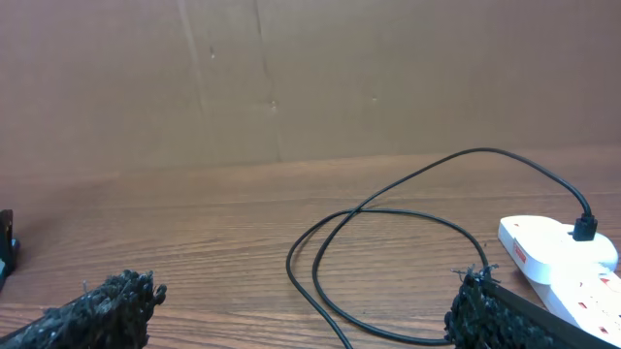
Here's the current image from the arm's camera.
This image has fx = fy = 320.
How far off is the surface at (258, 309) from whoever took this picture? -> 32 centimetres
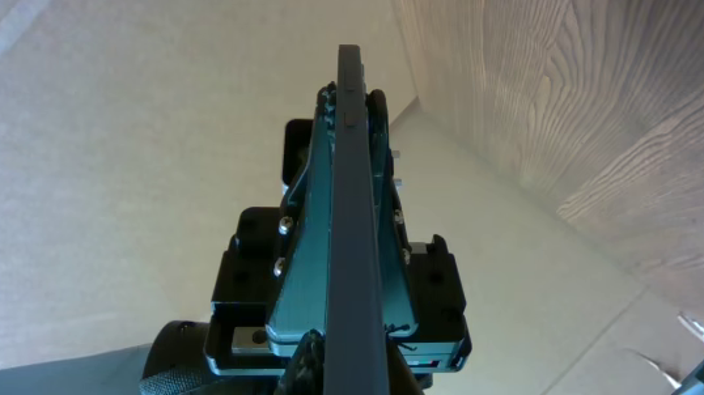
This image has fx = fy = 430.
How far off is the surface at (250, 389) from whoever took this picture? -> 21 centimetres
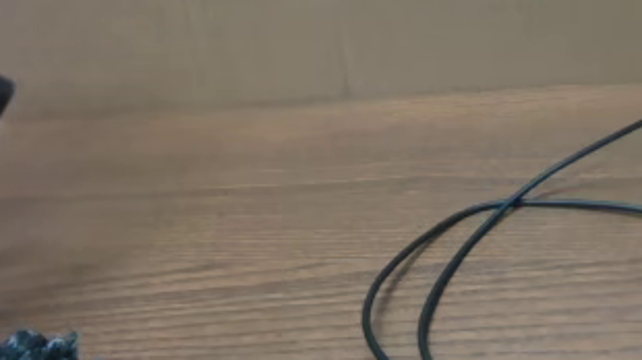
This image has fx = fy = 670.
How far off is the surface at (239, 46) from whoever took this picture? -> 66 centimetres
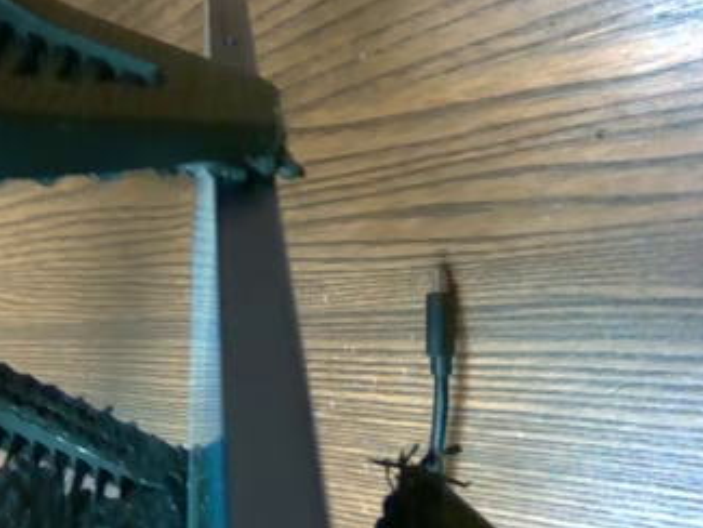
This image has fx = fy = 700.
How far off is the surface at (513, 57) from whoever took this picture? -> 21 centimetres
